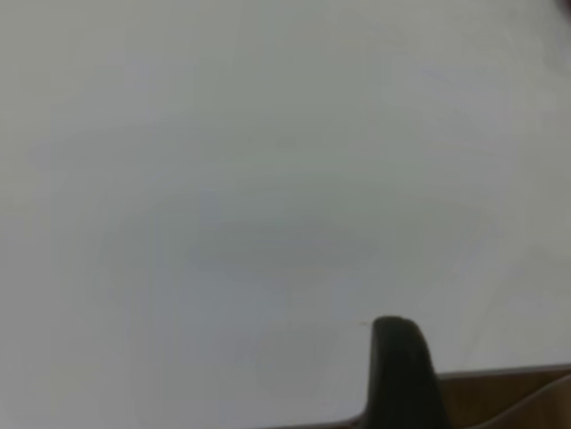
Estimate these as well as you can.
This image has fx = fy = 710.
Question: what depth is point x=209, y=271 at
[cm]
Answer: 49.5 cm

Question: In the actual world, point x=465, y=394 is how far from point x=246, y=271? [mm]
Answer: 845 mm

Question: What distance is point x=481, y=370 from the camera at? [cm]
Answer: 46.5 cm

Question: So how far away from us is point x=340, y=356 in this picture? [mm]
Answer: 470 mm

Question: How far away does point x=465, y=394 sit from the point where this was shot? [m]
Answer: 1.224 m

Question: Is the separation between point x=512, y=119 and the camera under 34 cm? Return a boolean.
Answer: false

